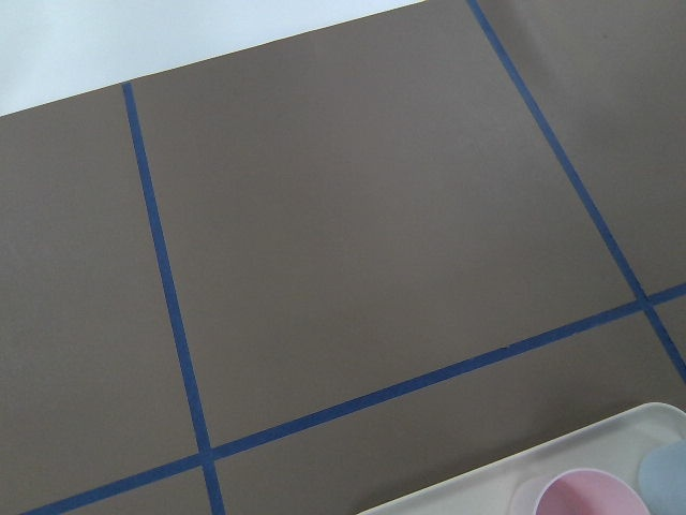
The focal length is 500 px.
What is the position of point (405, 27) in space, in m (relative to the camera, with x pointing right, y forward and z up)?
(0.070, 0.558, 0.261)

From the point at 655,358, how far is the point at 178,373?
0.408 m

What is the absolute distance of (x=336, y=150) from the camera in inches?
19.81

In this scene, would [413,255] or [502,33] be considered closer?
[413,255]

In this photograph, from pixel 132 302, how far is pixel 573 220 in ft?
1.365

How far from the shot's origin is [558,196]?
1.576ft

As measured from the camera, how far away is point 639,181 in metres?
0.485

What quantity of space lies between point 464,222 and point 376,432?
208mm

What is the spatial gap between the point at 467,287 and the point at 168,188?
30.2cm

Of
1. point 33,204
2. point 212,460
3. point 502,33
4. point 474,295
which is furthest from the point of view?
point 502,33

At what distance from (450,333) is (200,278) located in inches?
9.06

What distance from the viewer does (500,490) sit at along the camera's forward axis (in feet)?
1.277

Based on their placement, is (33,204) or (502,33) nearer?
(33,204)

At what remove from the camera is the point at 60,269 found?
0.462 meters

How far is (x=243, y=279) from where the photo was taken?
1.497 ft

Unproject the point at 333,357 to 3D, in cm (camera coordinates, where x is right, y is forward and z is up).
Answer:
(-0.8, 42.9, -8.4)

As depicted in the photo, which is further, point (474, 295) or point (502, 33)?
point (502, 33)

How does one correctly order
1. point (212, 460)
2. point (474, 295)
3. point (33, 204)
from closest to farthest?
point (212, 460)
point (474, 295)
point (33, 204)

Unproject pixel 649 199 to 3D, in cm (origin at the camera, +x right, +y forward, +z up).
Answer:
(29.4, 47.8, 5.9)

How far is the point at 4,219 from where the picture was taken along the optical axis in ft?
1.580

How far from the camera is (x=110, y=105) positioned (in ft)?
1.723

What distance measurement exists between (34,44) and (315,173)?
18.85 inches

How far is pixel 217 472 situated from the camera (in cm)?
39.9
